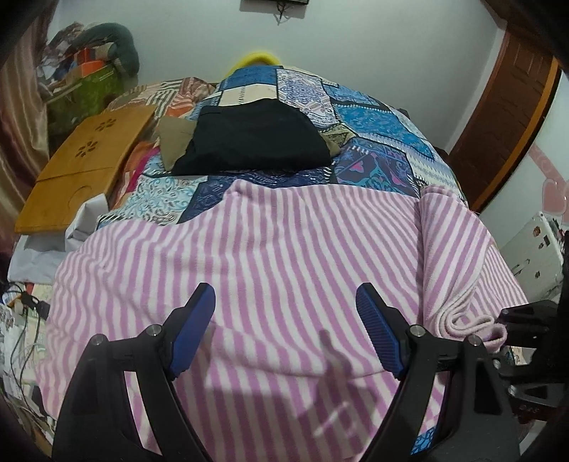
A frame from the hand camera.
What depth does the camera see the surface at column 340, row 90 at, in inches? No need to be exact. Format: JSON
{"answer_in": 26}
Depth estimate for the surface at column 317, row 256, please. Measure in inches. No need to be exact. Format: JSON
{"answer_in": 8}
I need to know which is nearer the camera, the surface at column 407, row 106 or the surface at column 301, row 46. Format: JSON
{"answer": "surface at column 301, row 46"}
